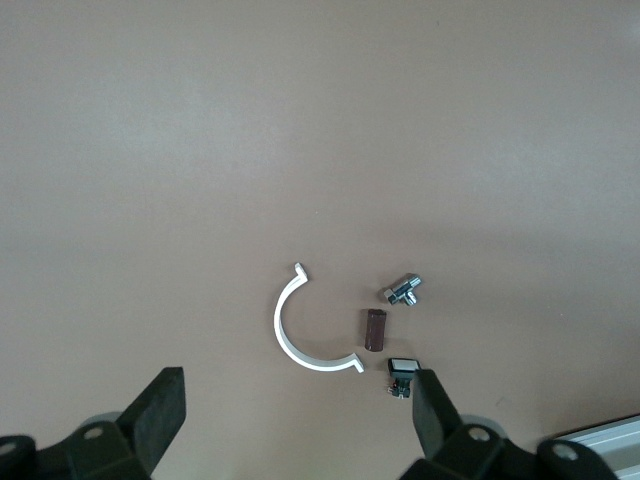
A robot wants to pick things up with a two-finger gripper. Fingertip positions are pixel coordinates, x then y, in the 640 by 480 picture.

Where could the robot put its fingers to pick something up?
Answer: [[396, 276], [413, 307]]

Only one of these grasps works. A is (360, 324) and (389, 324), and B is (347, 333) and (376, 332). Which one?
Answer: A

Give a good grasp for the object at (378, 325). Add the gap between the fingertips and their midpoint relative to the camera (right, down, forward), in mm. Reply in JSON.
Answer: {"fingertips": [[359, 328], [389, 329]], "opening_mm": 47, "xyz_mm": [81, 134, 614]}

